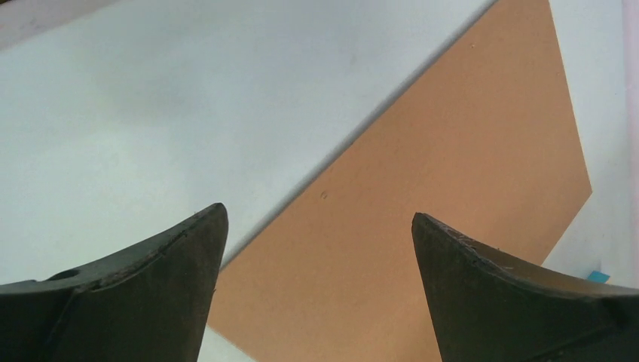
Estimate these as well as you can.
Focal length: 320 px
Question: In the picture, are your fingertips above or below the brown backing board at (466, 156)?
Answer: In the picture, the fingertips are below the brown backing board at (466, 156).

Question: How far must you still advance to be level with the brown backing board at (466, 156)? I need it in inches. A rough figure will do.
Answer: 5 inches forward.

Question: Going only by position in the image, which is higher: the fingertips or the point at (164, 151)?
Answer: In the image, the point at (164, 151) appears higher than the fingertips.

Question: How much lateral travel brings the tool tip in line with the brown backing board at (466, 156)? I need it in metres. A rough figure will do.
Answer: Something like 0.14 metres to the right.

